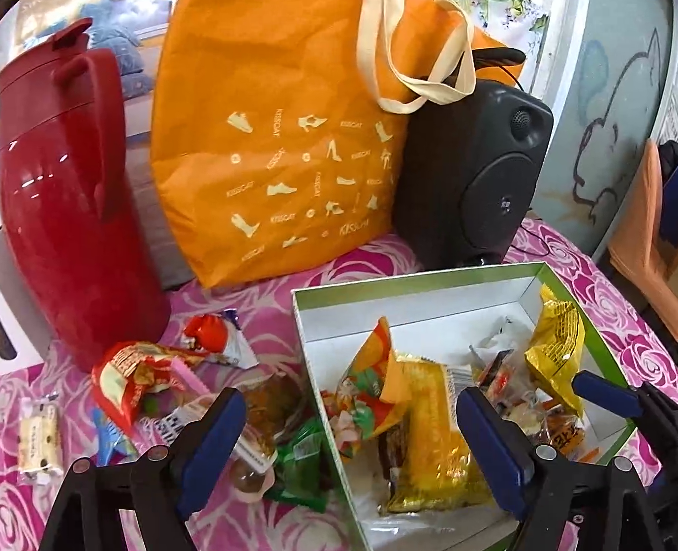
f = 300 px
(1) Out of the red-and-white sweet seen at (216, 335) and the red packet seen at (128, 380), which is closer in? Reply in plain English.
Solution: Closer: the red packet
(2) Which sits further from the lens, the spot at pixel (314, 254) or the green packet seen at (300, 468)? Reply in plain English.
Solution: The more distant is the spot at pixel (314, 254).
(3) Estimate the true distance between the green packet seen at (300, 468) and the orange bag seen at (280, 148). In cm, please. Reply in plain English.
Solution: 23.5cm or so.
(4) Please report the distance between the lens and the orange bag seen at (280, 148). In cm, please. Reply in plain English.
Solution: About 23.2cm from the camera.
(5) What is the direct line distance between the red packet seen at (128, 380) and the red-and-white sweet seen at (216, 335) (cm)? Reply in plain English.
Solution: Roughly 7.9cm.
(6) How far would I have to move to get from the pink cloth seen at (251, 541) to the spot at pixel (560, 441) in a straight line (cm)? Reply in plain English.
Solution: That's roughly 24.7cm.
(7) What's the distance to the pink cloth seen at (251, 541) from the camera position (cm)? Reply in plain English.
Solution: 13.5cm, roughly.
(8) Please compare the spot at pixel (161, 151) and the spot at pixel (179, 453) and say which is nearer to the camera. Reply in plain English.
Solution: The spot at pixel (179, 453) is closest.
